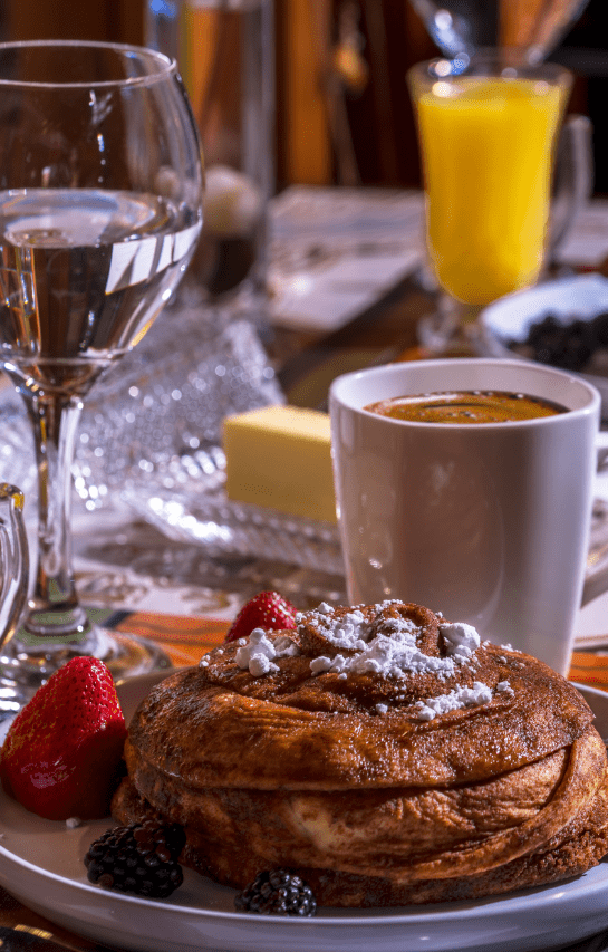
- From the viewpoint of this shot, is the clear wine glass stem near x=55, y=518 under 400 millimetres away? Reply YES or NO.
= NO
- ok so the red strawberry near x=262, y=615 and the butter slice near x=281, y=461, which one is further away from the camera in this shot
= butter slice
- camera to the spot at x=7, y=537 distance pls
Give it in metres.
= 0.53
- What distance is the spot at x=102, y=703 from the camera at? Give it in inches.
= 20
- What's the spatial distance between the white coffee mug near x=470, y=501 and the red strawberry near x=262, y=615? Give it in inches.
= 3
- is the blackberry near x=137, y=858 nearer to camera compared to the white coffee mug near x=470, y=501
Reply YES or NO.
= YES
